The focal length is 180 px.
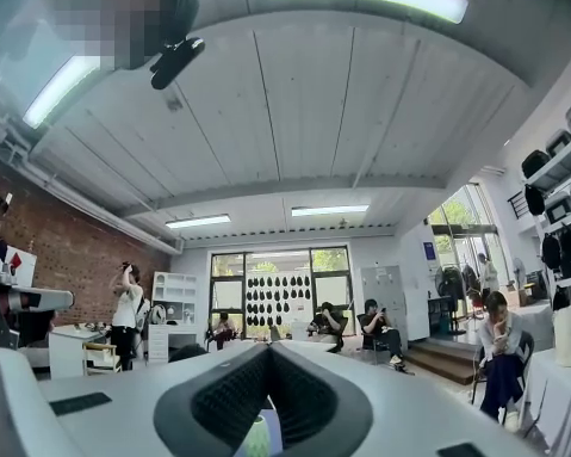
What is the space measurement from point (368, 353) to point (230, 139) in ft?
13.721

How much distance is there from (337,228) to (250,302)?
2842mm

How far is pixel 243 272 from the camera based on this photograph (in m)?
4.541

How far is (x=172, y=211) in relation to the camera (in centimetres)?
325.1

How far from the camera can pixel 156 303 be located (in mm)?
3359

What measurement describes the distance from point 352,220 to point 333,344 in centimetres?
291.2

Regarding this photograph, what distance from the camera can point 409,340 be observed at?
2.883m

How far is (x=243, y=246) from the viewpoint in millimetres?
4696

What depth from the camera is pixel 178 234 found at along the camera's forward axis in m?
4.280

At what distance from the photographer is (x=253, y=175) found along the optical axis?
2.560 m

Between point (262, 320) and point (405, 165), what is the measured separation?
166.43 inches

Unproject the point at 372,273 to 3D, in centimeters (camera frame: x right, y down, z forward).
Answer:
(183.2, 90.3, 353.0)

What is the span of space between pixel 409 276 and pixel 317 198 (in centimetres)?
298.9

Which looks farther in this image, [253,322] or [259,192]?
[253,322]

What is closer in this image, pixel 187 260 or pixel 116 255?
pixel 116 255

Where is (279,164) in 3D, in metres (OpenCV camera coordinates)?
(-0.072, -0.858, 2.382)

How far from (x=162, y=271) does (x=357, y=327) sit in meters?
5.104

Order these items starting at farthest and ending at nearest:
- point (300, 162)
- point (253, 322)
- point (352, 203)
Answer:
point (253, 322) > point (352, 203) > point (300, 162)

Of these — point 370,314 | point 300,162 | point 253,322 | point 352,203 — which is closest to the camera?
point 300,162

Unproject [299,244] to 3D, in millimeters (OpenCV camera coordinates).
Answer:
(371, 394, 4641)

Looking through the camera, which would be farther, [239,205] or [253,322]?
[253,322]

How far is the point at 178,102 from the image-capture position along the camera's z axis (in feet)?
4.687

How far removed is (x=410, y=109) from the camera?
1.589m
